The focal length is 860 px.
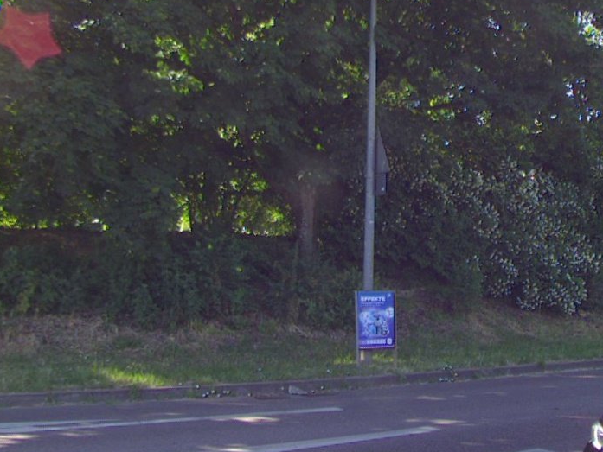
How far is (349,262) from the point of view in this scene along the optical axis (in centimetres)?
1903

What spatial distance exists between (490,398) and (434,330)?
20.1ft

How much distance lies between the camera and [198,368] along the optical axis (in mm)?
12287

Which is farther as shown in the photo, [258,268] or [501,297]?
[501,297]

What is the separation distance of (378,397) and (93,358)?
4.54m

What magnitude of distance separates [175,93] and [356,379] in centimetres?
496

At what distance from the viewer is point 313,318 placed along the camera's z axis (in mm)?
15862

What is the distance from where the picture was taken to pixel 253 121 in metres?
13.9

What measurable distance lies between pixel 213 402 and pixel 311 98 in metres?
6.94

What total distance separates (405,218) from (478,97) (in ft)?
17.0

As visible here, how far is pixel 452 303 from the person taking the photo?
18.4m

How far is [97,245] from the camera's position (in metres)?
17.1

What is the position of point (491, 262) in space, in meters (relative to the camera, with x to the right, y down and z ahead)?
(4.47, 0.82, 19.73)

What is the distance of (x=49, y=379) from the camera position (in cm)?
1109

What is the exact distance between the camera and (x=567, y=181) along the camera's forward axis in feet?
77.9

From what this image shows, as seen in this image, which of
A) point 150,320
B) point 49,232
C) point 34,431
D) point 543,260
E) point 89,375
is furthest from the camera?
point 543,260

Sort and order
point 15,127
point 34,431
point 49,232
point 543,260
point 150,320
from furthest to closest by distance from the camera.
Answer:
1. point 543,260
2. point 49,232
3. point 150,320
4. point 15,127
5. point 34,431

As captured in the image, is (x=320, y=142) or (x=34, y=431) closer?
(x=34, y=431)

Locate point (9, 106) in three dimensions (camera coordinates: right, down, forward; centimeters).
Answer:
(-426, -168, 1325)

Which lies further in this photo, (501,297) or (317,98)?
(501,297)

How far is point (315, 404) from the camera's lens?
10.3 meters

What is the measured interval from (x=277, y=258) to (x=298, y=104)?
9.56 feet

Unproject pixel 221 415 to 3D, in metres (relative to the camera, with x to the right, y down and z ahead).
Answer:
(-0.87, 2.01, 9.52)
